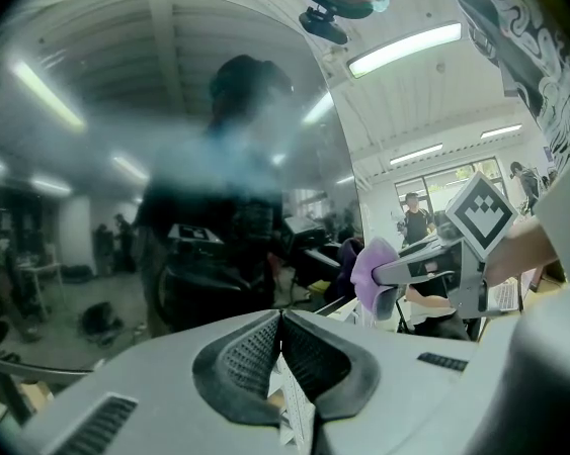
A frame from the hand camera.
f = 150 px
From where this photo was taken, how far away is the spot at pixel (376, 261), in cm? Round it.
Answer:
Around 20 centimeters.
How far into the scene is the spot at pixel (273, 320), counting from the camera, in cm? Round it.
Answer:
Estimated at 9 centimeters.
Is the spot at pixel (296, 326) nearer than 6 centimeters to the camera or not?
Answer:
nope
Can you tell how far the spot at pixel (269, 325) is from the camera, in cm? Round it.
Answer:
The camera is 9 centimeters from the spot at pixel (269, 325).
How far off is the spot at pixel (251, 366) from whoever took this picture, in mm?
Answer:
69 millimeters.
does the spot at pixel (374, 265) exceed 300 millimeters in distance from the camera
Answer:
nope
